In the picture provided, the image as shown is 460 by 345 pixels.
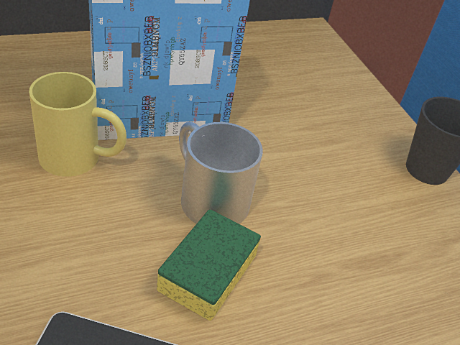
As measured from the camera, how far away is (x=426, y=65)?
115.8 cm

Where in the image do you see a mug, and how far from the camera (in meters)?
[70,126], 0.580 meters

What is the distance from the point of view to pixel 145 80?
2.074 ft

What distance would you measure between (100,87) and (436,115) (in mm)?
414

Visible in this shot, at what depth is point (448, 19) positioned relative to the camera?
42.61 inches

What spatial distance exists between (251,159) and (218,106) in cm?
11.2

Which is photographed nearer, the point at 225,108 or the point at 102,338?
the point at 102,338

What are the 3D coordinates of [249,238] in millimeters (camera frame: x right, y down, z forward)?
(20, 66, 555)

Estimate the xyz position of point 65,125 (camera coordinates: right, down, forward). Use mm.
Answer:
(-171, -49, 577)

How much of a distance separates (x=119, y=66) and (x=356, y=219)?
0.318 meters

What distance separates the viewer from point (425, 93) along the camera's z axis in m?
1.172

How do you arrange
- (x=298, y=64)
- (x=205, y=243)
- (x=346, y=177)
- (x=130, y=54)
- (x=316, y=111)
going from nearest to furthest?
(x=205, y=243) → (x=130, y=54) → (x=346, y=177) → (x=316, y=111) → (x=298, y=64)

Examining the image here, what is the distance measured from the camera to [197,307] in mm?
514

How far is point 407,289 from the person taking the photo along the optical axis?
57.7 centimetres

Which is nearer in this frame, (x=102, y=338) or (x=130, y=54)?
(x=102, y=338)

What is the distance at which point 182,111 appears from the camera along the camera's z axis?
67.7 cm

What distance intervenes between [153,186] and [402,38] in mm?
2392

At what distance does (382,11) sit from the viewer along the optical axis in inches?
114.53
